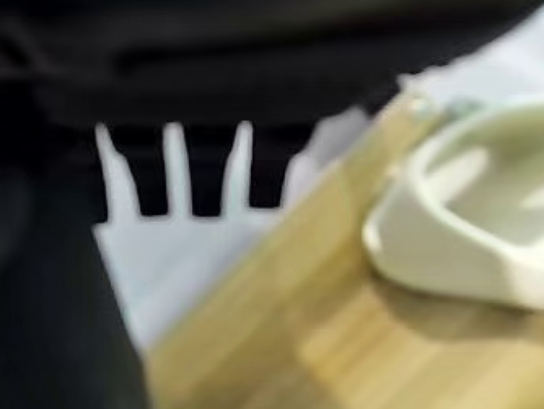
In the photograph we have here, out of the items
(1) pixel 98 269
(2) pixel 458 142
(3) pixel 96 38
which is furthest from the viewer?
(2) pixel 458 142

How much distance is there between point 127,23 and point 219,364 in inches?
13.18

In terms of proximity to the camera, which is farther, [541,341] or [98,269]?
[541,341]

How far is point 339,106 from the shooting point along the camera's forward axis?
0.07 m

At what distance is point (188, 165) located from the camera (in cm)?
12.9

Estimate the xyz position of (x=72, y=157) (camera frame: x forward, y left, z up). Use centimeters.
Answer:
(7.1, 3.0, 0.7)

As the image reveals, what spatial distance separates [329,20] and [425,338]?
24.0 centimetres

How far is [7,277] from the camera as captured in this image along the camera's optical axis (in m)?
0.06

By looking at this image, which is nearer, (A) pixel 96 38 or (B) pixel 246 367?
(A) pixel 96 38

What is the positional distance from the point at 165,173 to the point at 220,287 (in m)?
0.24

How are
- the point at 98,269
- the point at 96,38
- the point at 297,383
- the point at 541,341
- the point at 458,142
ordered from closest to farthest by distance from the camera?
the point at 96,38, the point at 98,269, the point at 541,341, the point at 458,142, the point at 297,383

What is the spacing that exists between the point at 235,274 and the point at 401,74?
29.9cm

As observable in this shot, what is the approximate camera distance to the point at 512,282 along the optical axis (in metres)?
0.22

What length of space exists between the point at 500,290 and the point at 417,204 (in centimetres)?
5.4

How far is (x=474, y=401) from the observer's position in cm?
21.7

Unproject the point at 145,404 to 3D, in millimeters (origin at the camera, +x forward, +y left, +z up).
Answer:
(96, 25, -40)

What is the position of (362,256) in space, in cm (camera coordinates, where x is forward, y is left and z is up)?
(35.3, -6.2, -3.6)

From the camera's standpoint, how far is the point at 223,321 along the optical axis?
14.01 inches

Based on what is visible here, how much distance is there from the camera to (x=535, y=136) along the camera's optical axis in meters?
0.24

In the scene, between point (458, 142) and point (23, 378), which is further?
point (458, 142)

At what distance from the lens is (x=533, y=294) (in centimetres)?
21.0

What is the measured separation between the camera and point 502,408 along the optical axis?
207 mm

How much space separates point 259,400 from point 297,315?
6.4cm
